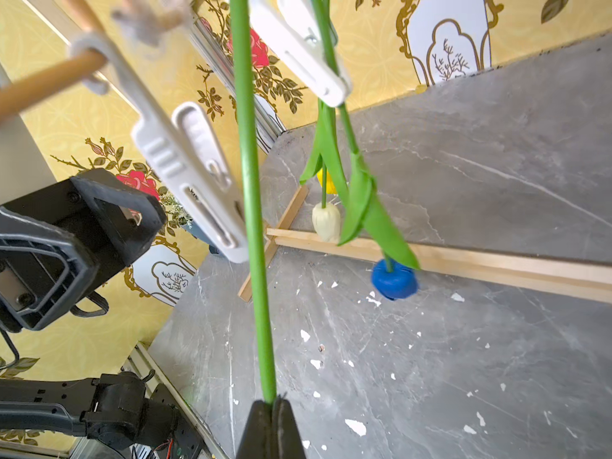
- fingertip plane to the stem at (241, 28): 0.019 m
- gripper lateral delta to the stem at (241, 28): 0.007 m to the left
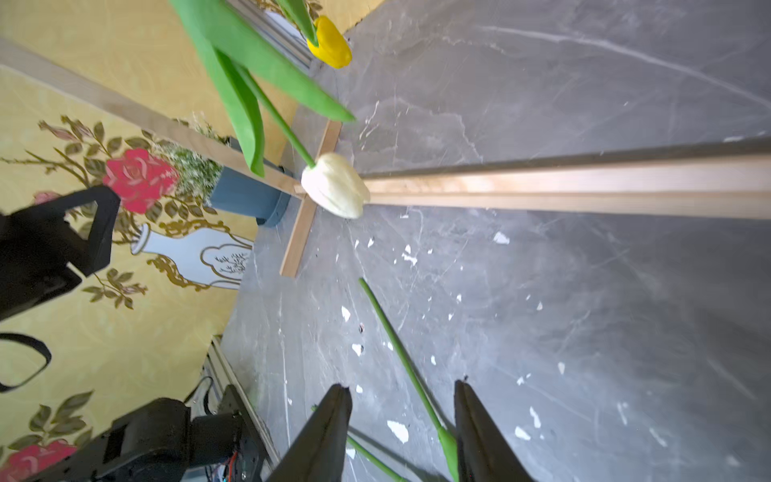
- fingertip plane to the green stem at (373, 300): 0.185 m
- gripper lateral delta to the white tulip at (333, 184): 0.047 m to the left
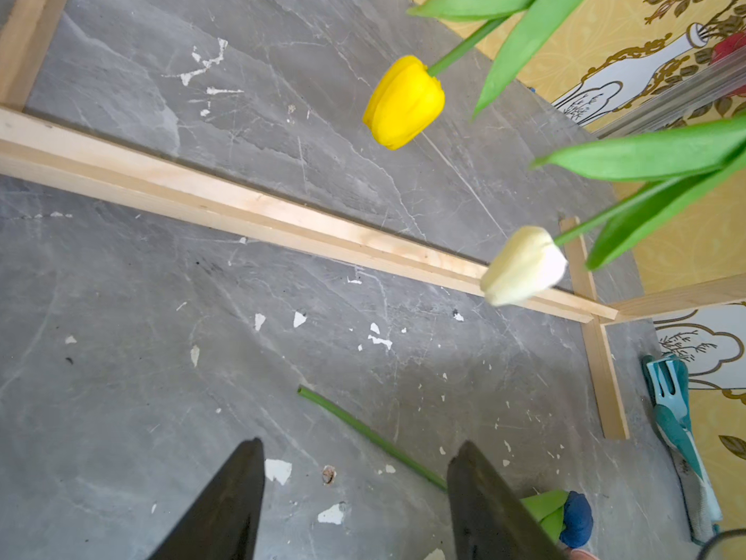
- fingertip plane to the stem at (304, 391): 0.111 m
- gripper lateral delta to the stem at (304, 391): 0.031 m to the left
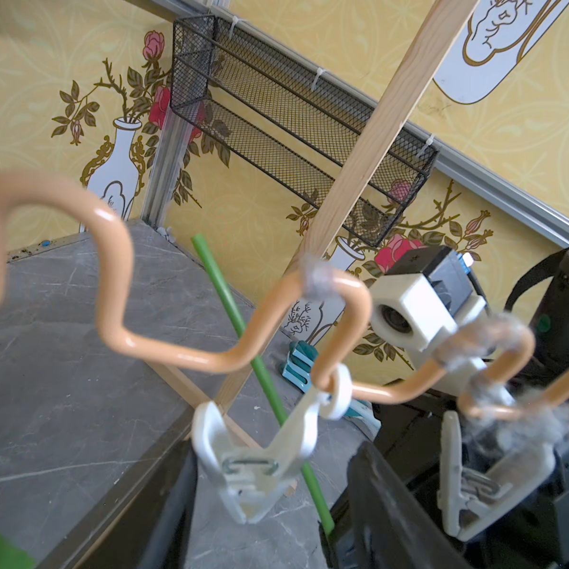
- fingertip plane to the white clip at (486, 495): 0.019 m
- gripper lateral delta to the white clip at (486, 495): 0.093 m to the right
